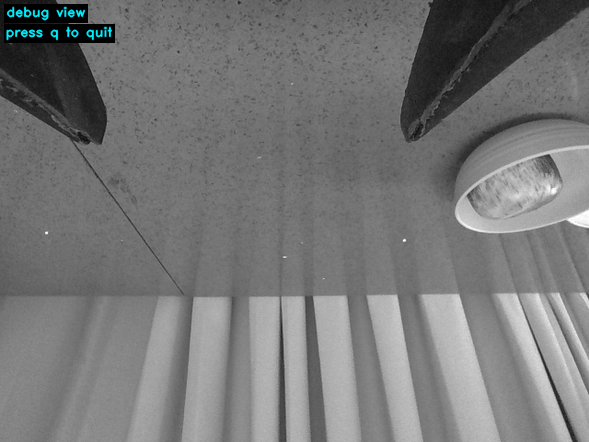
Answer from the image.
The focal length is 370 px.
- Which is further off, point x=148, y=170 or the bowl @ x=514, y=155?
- point x=148, y=170
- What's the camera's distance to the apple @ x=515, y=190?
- 12.2 inches
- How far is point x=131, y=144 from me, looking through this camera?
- 13.3 inches
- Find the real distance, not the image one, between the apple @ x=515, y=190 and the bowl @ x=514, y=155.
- 1.8 inches
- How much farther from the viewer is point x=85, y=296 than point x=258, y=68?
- 19.0 inches
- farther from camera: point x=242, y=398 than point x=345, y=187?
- yes
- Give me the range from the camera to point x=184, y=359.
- 27.2 inches
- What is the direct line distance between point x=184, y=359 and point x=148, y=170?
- 17.9 inches
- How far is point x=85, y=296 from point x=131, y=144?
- 21.7 inches
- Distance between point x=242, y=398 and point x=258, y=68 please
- 22.7 inches
